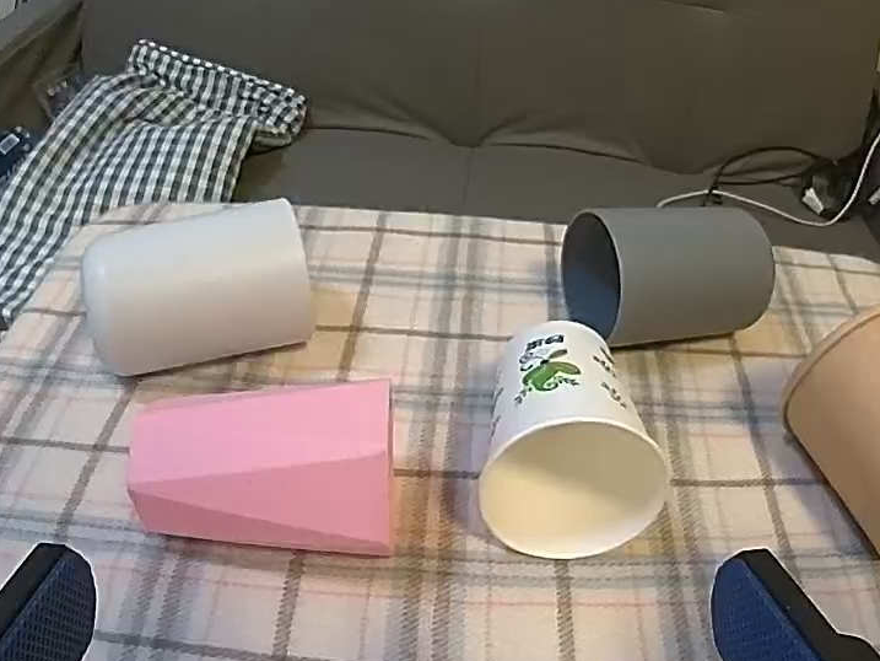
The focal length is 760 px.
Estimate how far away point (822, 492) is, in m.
0.315
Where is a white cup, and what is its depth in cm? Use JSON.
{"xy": [198, 286], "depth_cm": 32.6}
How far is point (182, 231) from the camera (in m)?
0.334
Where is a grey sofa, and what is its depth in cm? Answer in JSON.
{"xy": [490, 14], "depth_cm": 91.5}
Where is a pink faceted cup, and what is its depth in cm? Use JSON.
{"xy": [268, 467], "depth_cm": 25.3}
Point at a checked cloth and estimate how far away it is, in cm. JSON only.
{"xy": [109, 161], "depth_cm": 81.0}
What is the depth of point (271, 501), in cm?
25.4
